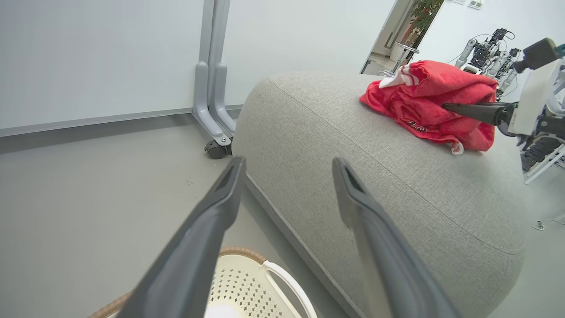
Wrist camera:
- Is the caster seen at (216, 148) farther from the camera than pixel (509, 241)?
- yes
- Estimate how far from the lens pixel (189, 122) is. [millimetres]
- 789 millimetres
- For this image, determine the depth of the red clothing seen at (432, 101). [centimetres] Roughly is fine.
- 34 centimetres
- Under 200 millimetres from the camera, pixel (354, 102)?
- no
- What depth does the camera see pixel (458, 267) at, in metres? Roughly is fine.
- 0.25 metres
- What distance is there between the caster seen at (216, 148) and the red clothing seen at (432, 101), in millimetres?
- 560 millimetres
